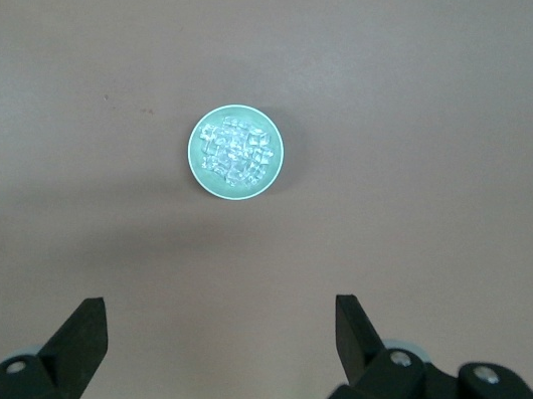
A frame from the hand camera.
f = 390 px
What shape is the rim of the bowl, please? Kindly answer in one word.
Round
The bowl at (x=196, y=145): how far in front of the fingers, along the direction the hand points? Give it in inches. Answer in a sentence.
In the pointing direction, the distance still to close between the jaws and the bowl at (x=196, y=145) is 16 inches.
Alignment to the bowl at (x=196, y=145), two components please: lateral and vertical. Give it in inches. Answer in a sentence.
Before approaching the bowl at (x=196, y=145), the arm must first move 2 inches left and 1 inch up.
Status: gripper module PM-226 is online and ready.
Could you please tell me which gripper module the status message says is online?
Module PM-226
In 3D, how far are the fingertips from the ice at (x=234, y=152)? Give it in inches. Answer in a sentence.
The Euclidean distance from the gripper fingertips to the ice at (x=234, y=152) is 16 inches.
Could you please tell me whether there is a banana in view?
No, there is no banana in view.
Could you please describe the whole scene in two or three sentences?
A pale green bowl filled with clear, ice-like pieces sits on a plain greyish-beige surface. Two black gripper fingers reach in from the bottom corners of the view, and the rest of the surface is mostly empty.
